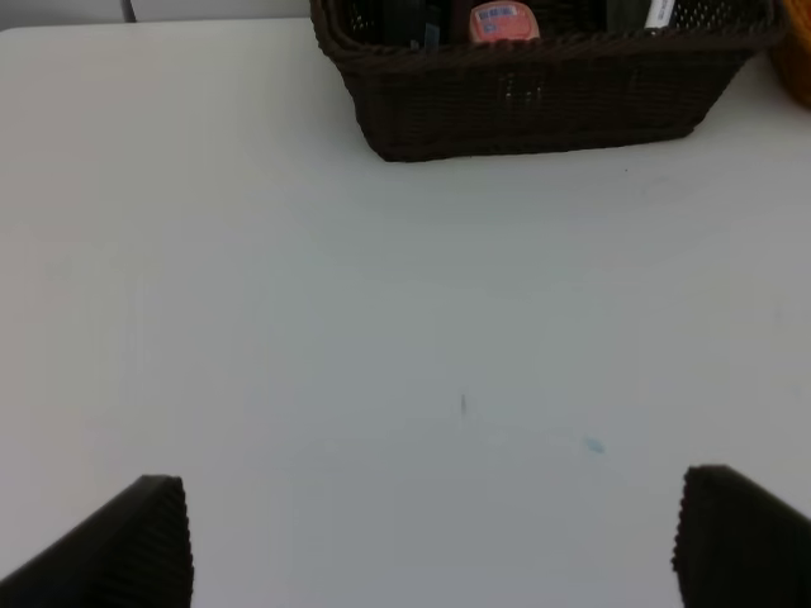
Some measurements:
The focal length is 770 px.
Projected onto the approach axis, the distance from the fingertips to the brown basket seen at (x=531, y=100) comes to 25.8 cm.
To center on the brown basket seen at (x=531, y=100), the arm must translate right.
